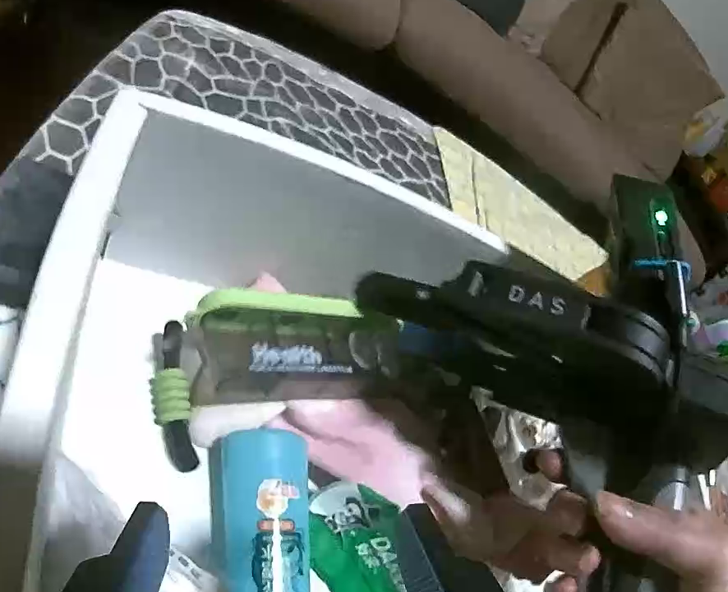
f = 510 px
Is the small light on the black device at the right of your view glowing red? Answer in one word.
No

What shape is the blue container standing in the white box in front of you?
It is a cylinder.

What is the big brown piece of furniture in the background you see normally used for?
It is normally used for sitting on.

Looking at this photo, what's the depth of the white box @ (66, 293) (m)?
Approx. 0.111m.

